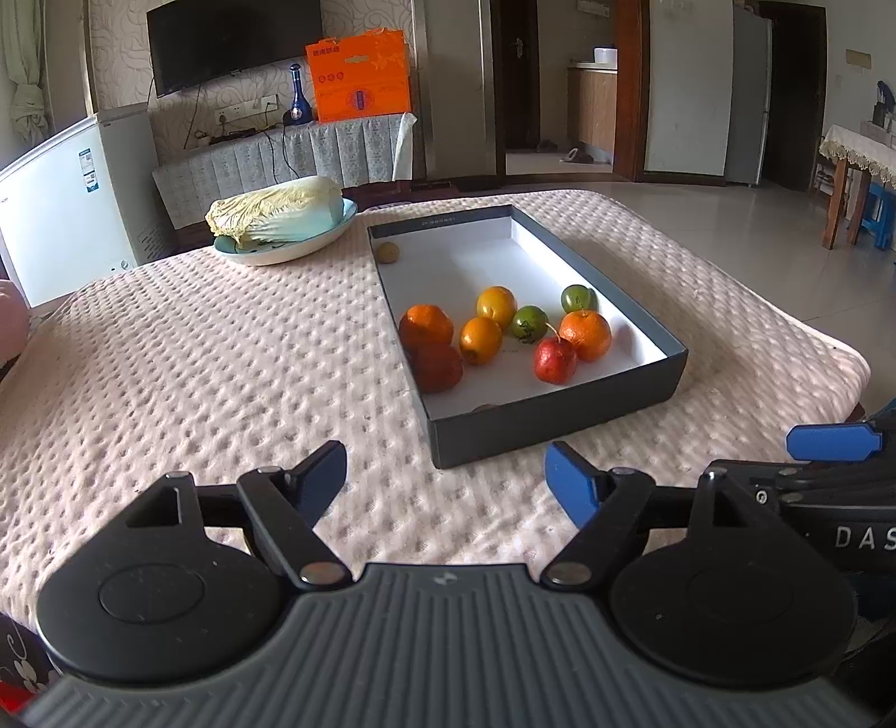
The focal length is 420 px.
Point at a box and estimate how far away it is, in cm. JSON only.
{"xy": [452, 256], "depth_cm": 44.6}
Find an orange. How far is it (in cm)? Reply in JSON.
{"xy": [586, 330], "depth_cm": 28.3}
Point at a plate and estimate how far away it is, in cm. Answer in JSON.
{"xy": [272, 253], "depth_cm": 44.7}
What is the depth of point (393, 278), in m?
0.416
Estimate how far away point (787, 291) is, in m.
1.338
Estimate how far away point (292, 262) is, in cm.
48.3
